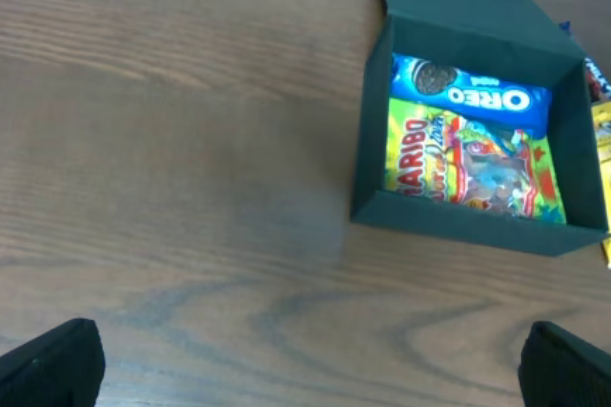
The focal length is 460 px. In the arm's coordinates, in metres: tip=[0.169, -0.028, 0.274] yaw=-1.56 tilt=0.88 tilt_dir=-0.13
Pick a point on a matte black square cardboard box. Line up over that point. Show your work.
Matte black square cardboard box: pixel (465, 20)
Where the gripper would land: (241, 371)
Gap right in the picture ≈ 0.194 m
Gap up in the picture ≈ 0.320 m
Picture right, in the arm's axes = (cos(yaw), sin(yaw)) = (cos(-1.56), sin(-1.56)) = (0.011, -1.000)
Picture up, in the arm's axes = (-sin(yaw), cos(yaw)) = (1.000, 0.011)
Move = gap right · picture right + gap up · picture up = 0.194 · (0.011, -1.000) + 0.320 · (1.000, 0.011) = (0.322, -0.190) m
New position = tip + move = (0.169, -0.028) + (0.322, -0.190) = (0.491, -0.218) m
Length of the move = √(0.322² + (-0.190)²) = 0.374 m
Already lined up (within 0.02 m)? 0.374 ≥ 0.02, so no
